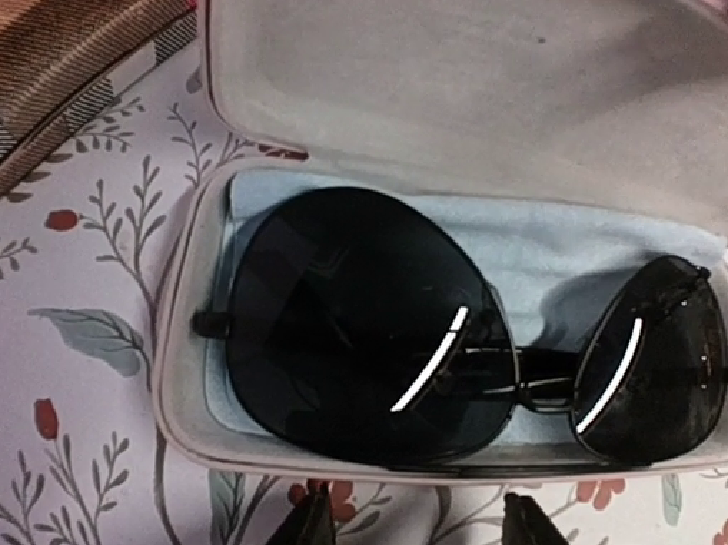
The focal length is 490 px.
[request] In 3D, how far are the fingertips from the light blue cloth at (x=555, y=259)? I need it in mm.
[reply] My estimate: 70 mm.
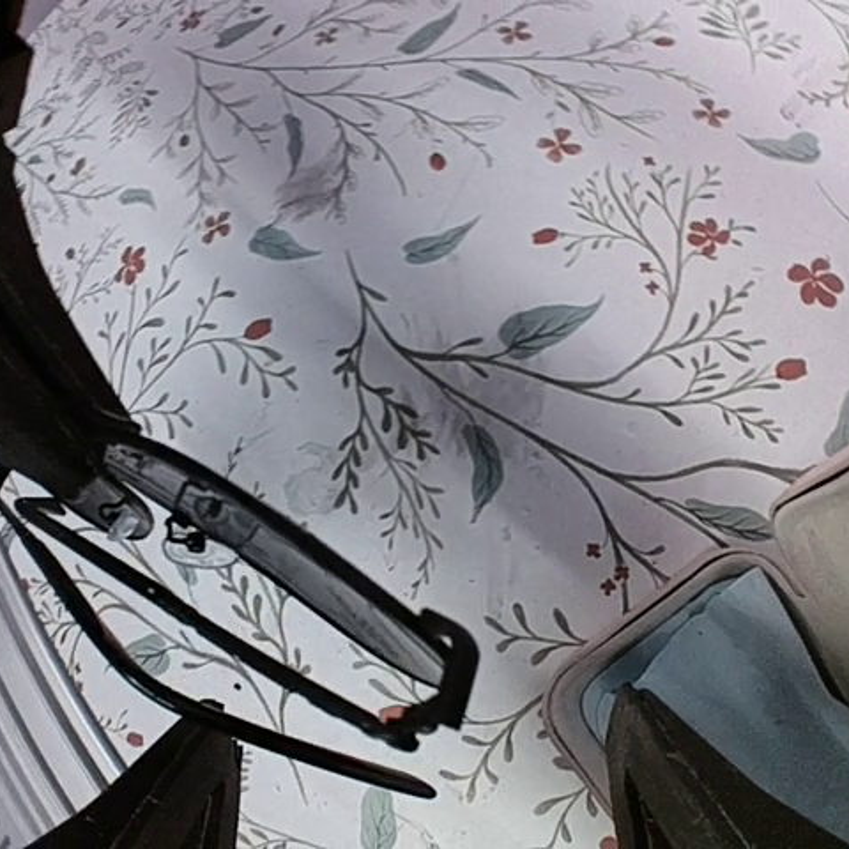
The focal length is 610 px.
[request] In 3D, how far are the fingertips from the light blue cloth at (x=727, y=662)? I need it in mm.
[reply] My estimate: 81 mm.
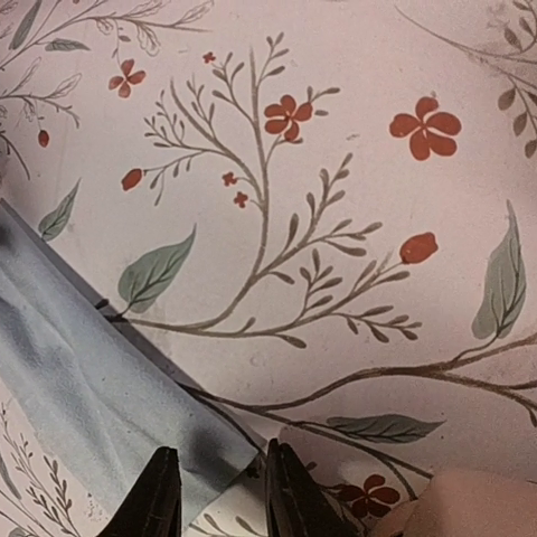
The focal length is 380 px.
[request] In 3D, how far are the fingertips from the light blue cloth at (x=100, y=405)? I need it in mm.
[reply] My estimate: 47 mm.
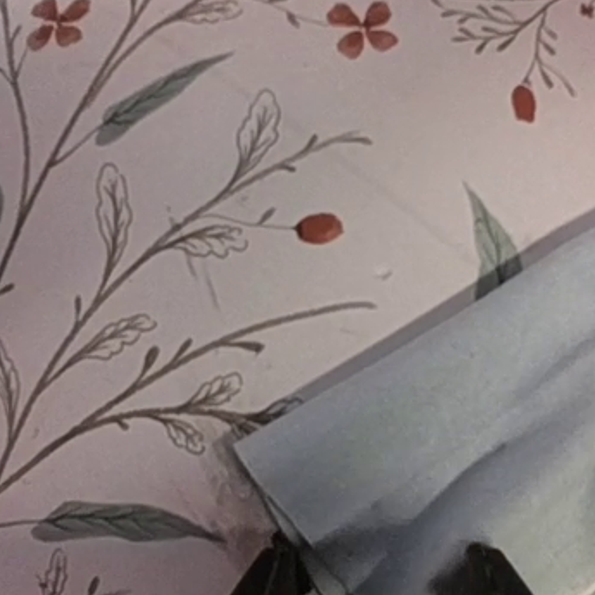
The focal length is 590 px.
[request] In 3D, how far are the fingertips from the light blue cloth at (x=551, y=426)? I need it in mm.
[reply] My estimate: 41 mm.
